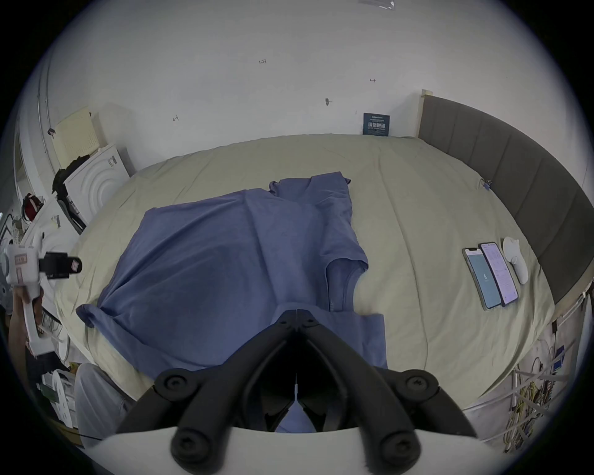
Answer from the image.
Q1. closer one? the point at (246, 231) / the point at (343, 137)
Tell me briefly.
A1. It looks like the point at (246, 231) is nearer.

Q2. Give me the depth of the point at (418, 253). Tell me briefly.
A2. About 11.0 in from the camera.

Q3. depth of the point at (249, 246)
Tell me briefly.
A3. 12.6 in.

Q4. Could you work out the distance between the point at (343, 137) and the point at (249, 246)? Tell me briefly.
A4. Close to 29.3 in.

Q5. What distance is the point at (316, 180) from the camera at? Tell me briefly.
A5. It's about 16.0 in away.

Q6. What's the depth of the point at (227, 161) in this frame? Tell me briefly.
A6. Estimated at 25.4 in.

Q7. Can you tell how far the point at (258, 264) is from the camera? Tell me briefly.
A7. Its depth is about 11.5 in.

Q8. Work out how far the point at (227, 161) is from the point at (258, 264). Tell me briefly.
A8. Best guess: 21.7 in.

